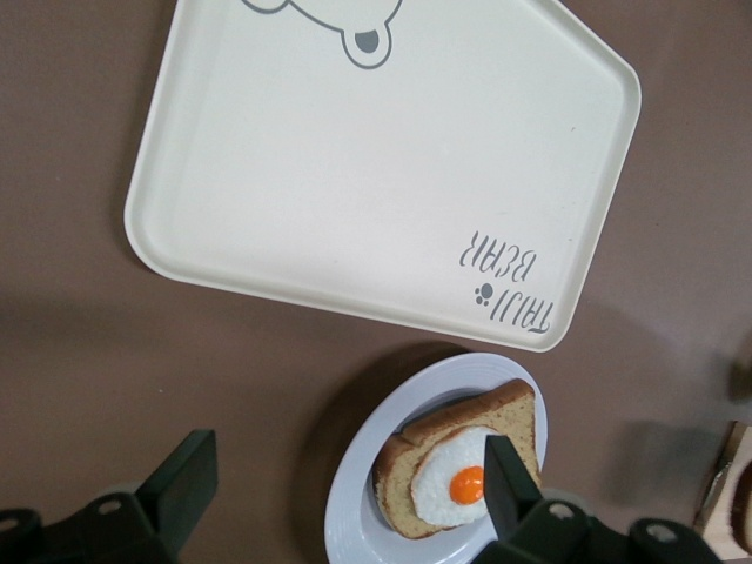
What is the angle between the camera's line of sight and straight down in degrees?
32
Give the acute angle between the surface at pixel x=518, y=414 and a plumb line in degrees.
76
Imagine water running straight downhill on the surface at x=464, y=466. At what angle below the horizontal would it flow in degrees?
19
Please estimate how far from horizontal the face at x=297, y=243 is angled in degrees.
0
